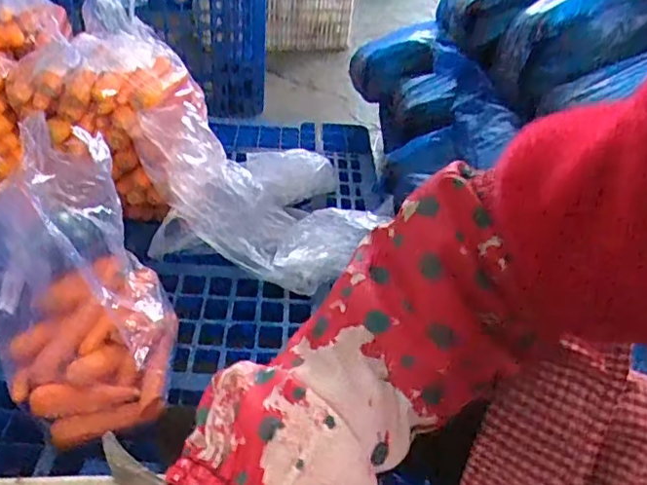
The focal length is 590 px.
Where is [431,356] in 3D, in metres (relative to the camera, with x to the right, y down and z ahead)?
(0.051, 0.055, 0.285)

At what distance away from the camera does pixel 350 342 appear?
0.288m

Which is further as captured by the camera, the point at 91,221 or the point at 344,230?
the point at 344,230

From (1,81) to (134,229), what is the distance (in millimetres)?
311

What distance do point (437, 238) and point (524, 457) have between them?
0.481 feet

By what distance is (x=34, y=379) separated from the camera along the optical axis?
2.273 ft

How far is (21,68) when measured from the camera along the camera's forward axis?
783 mm

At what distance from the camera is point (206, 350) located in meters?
0.857

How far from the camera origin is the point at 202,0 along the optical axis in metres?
1.077

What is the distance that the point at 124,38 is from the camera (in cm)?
79.2

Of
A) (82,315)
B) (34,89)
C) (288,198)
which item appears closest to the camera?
(82,315)

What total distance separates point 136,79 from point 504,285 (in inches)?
25.42

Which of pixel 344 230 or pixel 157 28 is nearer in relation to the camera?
pixel 344 230

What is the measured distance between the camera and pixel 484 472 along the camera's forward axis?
36.0 centimetres

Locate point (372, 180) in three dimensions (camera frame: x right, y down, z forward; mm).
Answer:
(87, -110, 1056)

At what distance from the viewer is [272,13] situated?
1.150 metres

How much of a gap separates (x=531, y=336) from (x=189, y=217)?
68.4 cm

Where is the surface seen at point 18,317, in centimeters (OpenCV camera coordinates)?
(-35.9, 8.8, 67.7)

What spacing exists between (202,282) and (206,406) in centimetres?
64.4

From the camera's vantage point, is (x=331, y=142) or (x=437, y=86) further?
(x=331, y=142)

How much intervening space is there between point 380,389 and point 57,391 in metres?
0.536

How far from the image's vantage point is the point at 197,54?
3.860 feet

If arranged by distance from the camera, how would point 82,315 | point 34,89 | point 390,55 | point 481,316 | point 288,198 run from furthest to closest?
point 288,198 → point 390,55 → point 34,89 → point 82,315 → point 481,316
